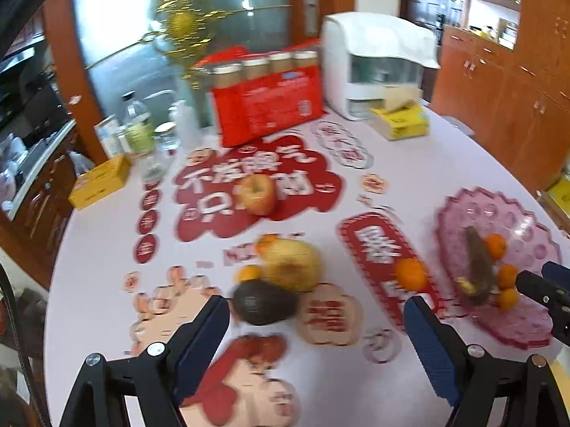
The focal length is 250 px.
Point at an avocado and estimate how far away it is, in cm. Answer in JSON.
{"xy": [263, 302], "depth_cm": 26.8}
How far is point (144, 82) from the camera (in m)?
0.467
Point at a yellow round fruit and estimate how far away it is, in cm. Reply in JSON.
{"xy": [293, 266], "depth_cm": 28.0}
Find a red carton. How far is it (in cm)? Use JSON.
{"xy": [271, 105], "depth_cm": 51.1}
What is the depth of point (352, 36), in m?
0.407
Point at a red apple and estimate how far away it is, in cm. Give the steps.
Pixel: (256, 193)
Edge pixels: (240, 181), (274, 205)
Apparent span = sqrt((274 - 240)^2 + (205 - 181)^2) = 42 px
Actual span: about 6.7 cm
Depth = focal length * actual span / apparent span = 250 * 6.7 / 42 = 39.9 cm
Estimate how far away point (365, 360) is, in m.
0.264
